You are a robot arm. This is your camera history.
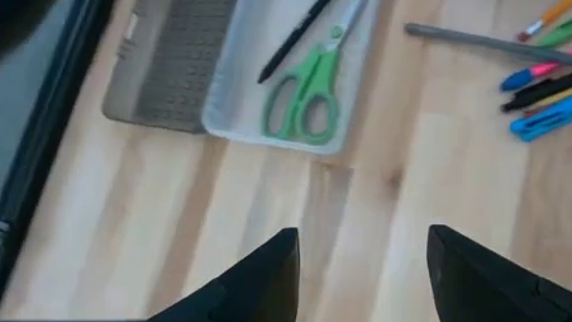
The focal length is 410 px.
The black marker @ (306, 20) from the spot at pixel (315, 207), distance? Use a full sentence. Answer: The spot at pixel (315, 207) lies at a distance from the black marker @ (306, 20) of about 177 millimetres.
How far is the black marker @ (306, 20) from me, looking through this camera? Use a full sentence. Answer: The camera sees the black marker @ (306, 20) at a depth of 394 millimetres.
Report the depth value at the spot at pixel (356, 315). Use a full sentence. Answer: The spot at pixel (356, 315) sits 314 millimetres from the camera.
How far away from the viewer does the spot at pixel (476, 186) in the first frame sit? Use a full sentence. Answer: Measured from the camera, the spot at pixel (476, 186) in the first frame is 301 millimetres away.
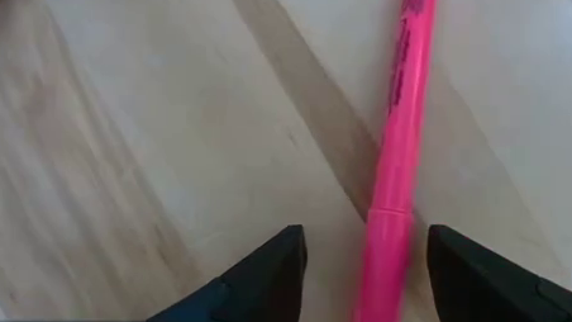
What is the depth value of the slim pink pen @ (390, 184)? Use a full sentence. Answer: Seen from the camera, the slim pink pen @ (390, 184) lies at a depth of 100 millimetres.
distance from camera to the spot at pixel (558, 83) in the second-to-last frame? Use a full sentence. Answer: The depth of the spot at pixel (558, 83) in the second-to-last frame is 289 millimetres.
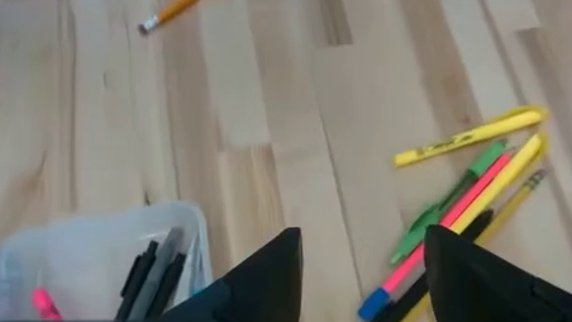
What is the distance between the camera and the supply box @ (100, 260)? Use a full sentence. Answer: From the lens, the supply box @ (100, 260) is about 309 millimetres away.
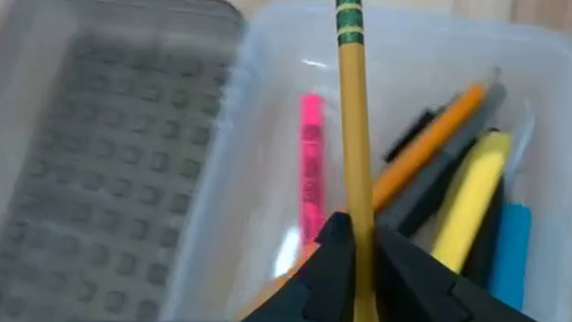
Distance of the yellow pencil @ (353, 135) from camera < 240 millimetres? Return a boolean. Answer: True
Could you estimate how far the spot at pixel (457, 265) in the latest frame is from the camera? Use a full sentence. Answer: The camera is separated from the spot at pixel (457, 265) in the latest frame by 142 millimetres.
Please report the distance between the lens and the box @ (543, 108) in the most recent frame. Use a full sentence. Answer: Relative to the camera, the box @ (543, 108) in the most recent frame sits at a depth of 153 millimetres.
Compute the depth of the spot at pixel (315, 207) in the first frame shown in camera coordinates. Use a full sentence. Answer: From the lens, the spot at pixel (315, 207) in the first frame shown is about 353 millimetres away.
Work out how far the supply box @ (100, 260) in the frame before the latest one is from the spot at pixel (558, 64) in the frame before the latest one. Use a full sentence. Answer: Measured point to point, the supply box @ (100, 260) in the frame before the latest one and the spot at pixel (558, 64) in the frame before the latest one are 412 millimetres apart.
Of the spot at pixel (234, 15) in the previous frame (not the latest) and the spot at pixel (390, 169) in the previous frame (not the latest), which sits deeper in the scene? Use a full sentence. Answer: Of the pair the spot at pixel (234, 15) in the previous frame (not the latest) and the spot at pixel (390, 169) in the previous frame (not the latest), the one farther out is the spot at pixel (234, 15) in the previous frame (not the latest).
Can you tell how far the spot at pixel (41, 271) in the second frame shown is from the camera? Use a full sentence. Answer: The camera sees the spot at pixel (41, 271) in the second frame shown at a depth of 109 millimetres.
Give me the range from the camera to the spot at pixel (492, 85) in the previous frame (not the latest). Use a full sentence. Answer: Along the camera's viewing axis, the spot at pixel (492, 85) in the previous frame (not the latest) is 343 millimetres out.
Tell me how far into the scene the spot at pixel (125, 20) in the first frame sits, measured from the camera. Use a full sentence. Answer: Along the camera's viewing axis, the spot at pixel (125, 20) in the first frame is 520 millimetres out.
